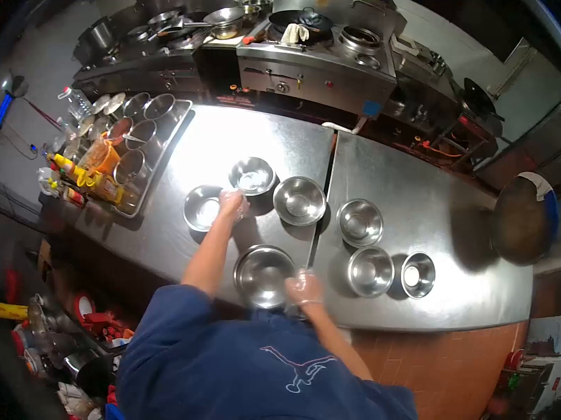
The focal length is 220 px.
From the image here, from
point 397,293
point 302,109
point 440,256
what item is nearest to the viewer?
point 397,293

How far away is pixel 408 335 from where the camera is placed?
1348 millimetres

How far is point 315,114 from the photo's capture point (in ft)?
5.66

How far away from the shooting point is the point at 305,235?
0.72 metres

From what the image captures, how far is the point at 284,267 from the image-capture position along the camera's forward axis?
63.6 cm

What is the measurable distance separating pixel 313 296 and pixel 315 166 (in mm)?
501

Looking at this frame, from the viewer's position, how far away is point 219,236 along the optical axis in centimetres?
50.2

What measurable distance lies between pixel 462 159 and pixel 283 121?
2323mm

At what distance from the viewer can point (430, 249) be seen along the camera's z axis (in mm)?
724

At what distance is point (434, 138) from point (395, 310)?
209.1 centimetres

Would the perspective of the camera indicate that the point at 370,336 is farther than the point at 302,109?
No

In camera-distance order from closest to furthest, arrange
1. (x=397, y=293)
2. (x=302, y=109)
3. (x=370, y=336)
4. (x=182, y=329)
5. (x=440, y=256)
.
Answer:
1. (x=182, y=329)
2. (x=397, y=293)
3. (x=440, y=256)
4. (x=370, y=336)
5. (x=302, y=109)

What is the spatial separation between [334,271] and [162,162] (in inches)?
31.13

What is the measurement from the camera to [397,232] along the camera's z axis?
2.429ft

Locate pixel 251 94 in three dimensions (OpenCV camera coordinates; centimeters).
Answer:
(-28.0, -110.1, 181.7)

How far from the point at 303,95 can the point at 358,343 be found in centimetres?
204.4

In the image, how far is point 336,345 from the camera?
407 mm

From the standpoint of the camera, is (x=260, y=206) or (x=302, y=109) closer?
(x=260, y=206)

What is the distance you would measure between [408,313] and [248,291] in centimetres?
60.2

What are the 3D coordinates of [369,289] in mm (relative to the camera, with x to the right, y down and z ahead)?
(297, 267, 645)

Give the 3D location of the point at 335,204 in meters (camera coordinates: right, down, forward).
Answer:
(0.199, -0.020, 0.767)

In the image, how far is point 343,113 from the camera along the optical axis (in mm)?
1650
